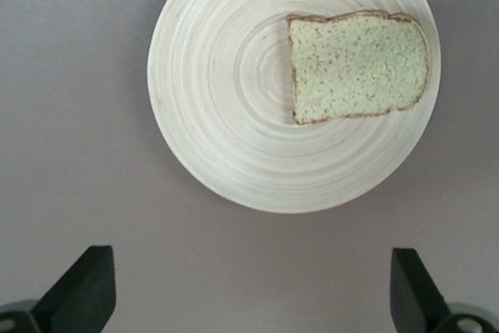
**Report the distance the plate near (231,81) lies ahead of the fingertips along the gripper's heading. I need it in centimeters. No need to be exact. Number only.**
34

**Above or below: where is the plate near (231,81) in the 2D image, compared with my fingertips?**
above

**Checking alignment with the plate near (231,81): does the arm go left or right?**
left

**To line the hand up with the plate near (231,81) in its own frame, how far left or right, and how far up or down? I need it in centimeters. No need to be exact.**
left by 4, up by 5

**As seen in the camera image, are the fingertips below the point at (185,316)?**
no

